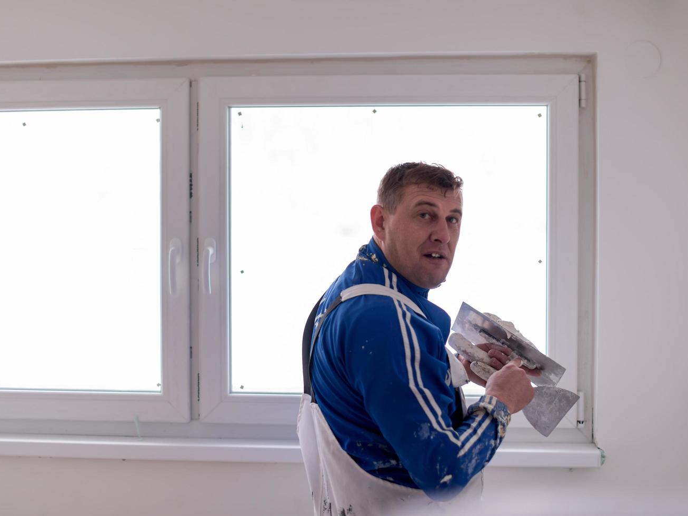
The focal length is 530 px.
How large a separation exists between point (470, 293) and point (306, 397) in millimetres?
716

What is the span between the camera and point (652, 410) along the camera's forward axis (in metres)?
1.57

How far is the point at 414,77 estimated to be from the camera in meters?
1.60

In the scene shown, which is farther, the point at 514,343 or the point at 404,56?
the point at 404,56

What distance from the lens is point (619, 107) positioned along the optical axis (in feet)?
5.14

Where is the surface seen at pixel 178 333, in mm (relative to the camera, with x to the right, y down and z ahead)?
(-526, 238, 1660)

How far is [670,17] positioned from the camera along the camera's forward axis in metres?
1.57

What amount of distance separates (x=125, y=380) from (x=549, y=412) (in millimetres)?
1292

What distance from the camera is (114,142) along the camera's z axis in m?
1.70

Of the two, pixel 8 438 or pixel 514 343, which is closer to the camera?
pixel 514 343

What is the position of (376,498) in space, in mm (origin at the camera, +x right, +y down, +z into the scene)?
(59, 445, 975)

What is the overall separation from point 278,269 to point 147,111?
2.17 ft

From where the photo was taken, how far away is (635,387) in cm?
157

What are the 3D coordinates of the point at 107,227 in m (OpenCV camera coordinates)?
(-0.78, -0.10, 1.72)

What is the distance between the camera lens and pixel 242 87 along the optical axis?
5.35 ft

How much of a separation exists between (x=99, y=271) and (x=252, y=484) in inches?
33.3

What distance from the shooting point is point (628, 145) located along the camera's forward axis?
156 cm

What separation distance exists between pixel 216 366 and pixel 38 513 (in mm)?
739

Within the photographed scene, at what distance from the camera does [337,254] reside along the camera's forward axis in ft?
5.53

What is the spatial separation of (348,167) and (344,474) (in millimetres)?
963

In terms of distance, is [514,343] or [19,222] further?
[19,222]
